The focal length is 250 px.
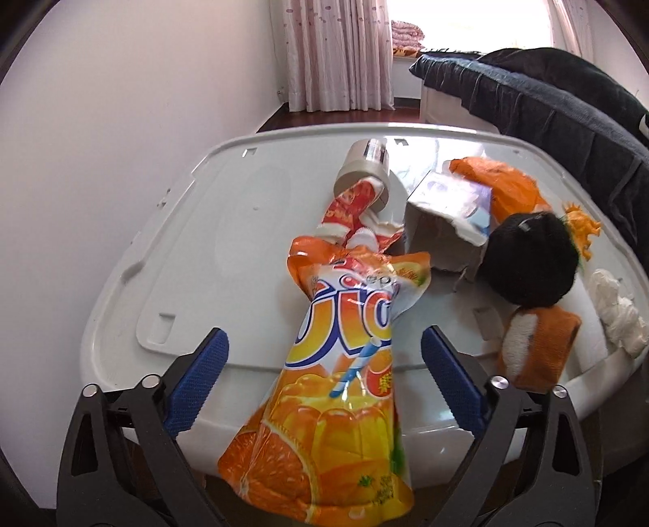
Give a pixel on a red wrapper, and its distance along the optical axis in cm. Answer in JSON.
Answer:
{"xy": [353, 206], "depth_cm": 16.3}

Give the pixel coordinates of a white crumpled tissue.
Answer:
(617, 316)

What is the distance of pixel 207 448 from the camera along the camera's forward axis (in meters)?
0.092

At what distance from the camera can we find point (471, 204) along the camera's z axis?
0.459ft

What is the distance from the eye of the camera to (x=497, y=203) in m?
0.178

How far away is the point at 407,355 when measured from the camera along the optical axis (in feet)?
0.418

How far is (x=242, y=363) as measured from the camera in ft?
0.427

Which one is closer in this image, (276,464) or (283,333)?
(276,464)

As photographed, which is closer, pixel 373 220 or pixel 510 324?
pixel 510 324

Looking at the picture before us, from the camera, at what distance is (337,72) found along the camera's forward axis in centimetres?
141.0

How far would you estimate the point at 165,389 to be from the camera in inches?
2.40

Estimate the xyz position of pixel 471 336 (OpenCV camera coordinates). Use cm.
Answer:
(8.8, 4.4, 12.9)

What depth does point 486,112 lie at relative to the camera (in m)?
0.514

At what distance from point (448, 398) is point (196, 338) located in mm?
148

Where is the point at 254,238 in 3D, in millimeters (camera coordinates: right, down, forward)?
(-62, -21, 205)

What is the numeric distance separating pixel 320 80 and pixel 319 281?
1907 millimetres

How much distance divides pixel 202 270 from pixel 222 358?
108 millimetres

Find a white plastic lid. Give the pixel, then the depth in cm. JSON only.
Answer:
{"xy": [227, 227], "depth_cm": 22.0}

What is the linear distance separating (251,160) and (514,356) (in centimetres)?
35.6

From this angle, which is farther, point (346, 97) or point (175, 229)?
point (346, 97)

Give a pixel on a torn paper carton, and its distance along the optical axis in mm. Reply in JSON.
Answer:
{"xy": [446, 219], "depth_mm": 129}

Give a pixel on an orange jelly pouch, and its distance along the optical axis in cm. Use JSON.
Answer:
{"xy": [341, 365], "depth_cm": 7.6}
